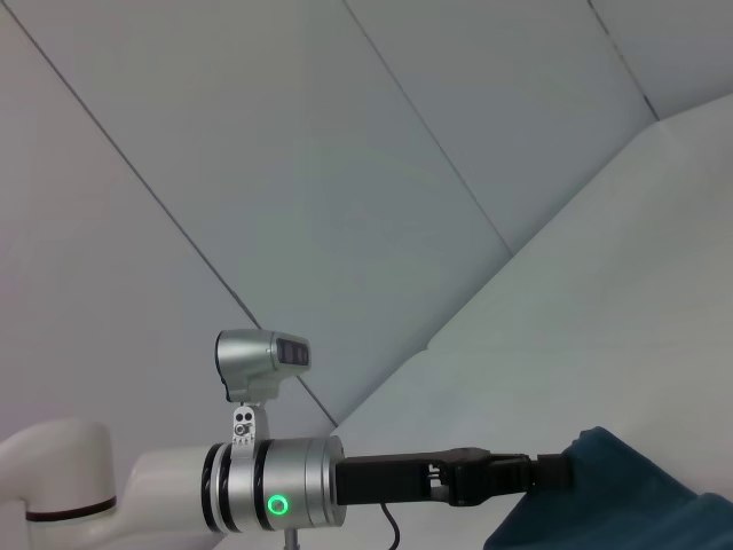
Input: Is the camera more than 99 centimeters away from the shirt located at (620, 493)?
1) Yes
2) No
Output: 2) No
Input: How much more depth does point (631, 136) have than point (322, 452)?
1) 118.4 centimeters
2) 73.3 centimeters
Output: 2) 73.3 centimeters
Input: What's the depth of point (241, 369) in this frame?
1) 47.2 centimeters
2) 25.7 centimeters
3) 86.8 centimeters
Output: 1) 47.2 centimeters
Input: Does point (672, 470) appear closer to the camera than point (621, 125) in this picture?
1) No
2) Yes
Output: 2) Yes
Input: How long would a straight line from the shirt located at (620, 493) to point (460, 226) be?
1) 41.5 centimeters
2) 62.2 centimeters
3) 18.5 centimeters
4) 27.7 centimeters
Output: 2) 62.2 centimeters
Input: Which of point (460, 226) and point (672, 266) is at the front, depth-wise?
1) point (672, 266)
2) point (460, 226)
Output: 1) point (672, 266)
